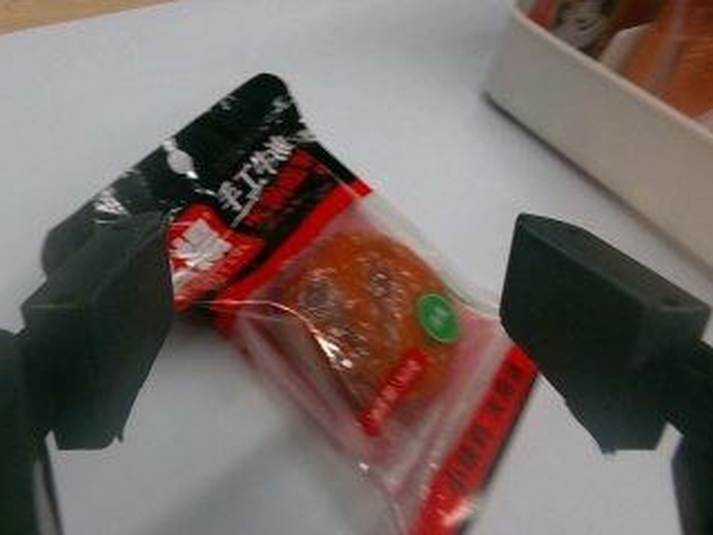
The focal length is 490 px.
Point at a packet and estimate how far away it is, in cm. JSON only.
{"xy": [315, 279], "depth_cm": 15.3}
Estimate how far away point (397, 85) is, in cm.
27.6
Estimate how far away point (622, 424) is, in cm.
7.7
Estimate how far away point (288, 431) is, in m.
0.147
